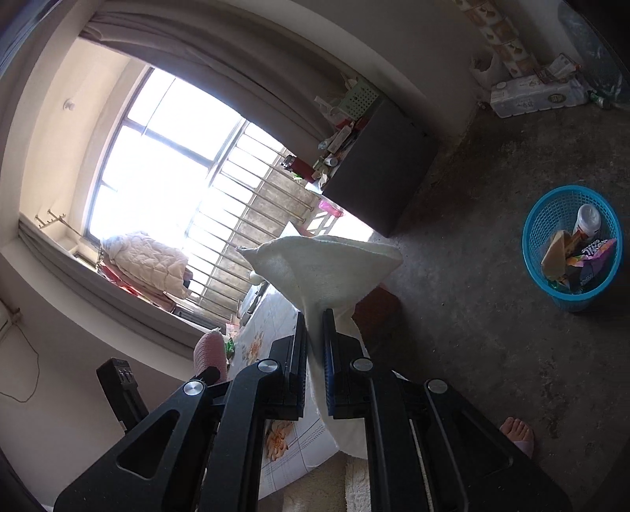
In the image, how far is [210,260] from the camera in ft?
8.07

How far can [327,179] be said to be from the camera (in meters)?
1.01

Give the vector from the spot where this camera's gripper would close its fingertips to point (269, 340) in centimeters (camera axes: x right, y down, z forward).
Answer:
(-10.6, 15.7, 44.0)

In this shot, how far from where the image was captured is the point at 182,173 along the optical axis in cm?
215.8

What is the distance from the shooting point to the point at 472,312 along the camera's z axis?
0.61 m

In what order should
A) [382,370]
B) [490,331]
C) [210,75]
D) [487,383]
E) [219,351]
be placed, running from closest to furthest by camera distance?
[382,370] → [219,351] → [487,383] → [490,331] → [210,75]

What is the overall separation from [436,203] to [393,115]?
1.494 ft

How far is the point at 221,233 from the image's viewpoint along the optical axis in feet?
7.74

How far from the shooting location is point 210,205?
2220 mm

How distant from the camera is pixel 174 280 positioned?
188.2 centimetres

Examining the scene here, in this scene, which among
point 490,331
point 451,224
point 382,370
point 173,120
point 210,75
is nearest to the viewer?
point 382,370

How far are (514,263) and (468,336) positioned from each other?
25.9 centimetres

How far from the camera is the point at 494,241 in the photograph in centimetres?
62.4

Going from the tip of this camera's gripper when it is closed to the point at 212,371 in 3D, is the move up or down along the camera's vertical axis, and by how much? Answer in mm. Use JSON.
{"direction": "down", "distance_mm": 90}

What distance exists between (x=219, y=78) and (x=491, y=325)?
156.8cm

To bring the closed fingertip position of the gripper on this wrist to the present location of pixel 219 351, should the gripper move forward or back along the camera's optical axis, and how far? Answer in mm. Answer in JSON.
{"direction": "forward", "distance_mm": 140}

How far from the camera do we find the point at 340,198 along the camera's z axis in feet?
3.40

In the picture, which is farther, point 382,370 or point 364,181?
point 364,181

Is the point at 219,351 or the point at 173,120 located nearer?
the point at 219,351

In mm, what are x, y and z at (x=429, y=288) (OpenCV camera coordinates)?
(424, 101, 805)

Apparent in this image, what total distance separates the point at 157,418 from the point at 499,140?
3.943ft

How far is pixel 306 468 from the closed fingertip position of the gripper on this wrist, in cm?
27.7

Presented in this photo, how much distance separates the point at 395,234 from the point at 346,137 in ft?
1.69

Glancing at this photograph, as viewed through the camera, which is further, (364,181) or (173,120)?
(173,120)

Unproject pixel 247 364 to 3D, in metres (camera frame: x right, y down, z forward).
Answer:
(-0.185, 0.294, 0.629)

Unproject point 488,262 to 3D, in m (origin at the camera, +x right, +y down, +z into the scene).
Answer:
(0.555, 0.006, 0.623)

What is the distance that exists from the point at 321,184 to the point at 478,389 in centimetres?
97.1
